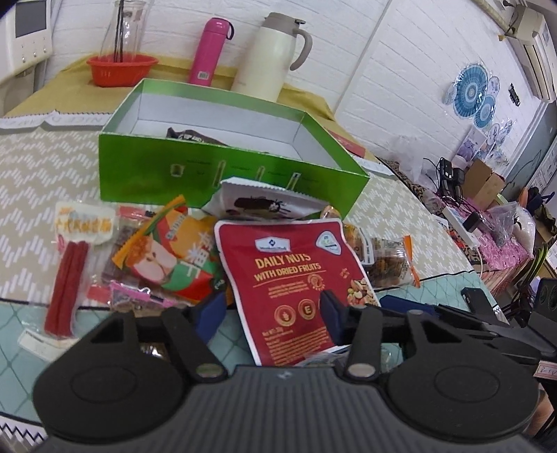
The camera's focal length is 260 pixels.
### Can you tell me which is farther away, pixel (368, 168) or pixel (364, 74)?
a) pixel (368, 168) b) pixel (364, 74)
b)

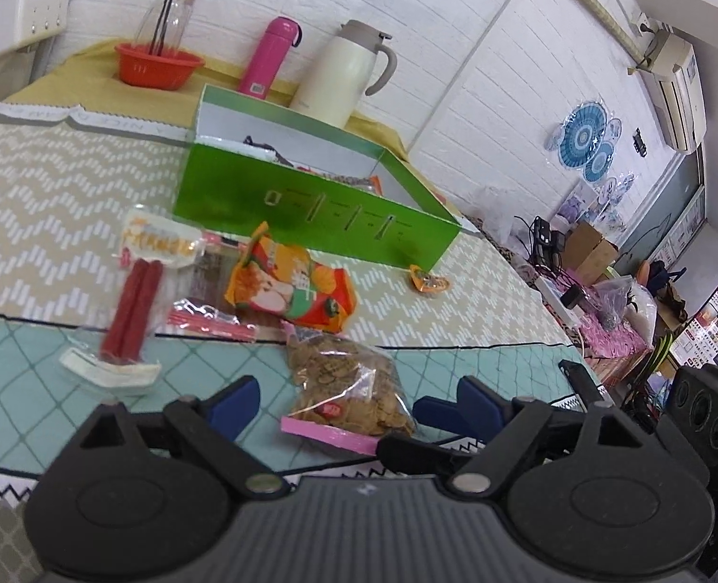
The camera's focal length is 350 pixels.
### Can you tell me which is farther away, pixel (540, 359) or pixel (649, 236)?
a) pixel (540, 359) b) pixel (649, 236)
b)

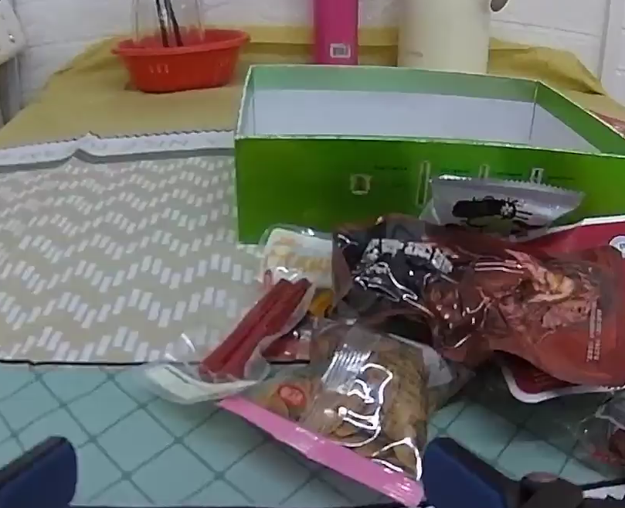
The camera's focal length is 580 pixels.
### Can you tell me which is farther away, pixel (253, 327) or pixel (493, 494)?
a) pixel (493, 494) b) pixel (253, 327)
b)

